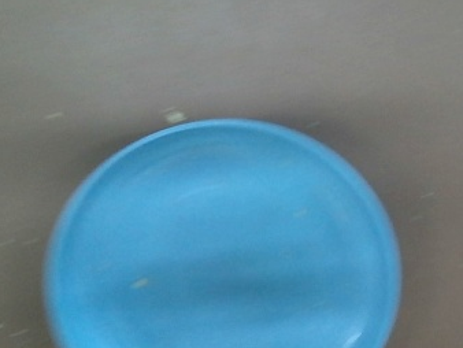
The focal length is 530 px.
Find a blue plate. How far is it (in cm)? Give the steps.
Position in the image: (222, 271)
Endpoints: (45, 280), (399, 280)
Apparent size = 399 − 45 = 354 px
True size ≈ 20.3 cm
Distance = focal length × true size ÷ apparent size = 530 × 20.3 ÷ 354 = 30.4 cm
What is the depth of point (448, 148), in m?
0.33
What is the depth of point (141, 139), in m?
0.28
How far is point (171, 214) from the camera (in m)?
0.31
